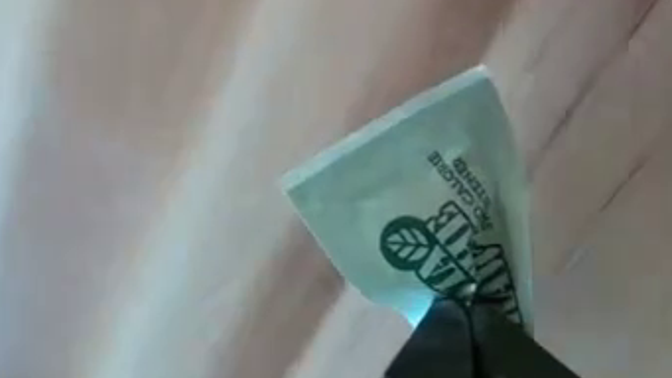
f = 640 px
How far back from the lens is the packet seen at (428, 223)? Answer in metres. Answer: 0.106 metres
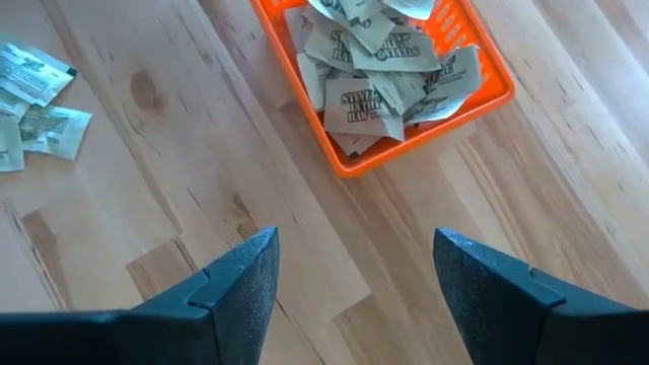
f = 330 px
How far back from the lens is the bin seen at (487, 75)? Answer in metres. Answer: 0.191 metres
